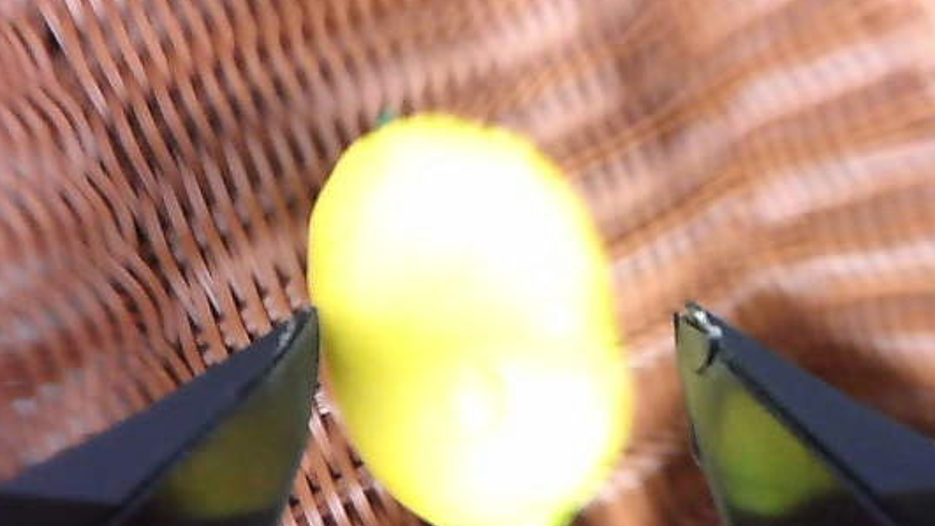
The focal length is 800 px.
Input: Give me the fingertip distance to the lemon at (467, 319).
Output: 0.6 centimetres.
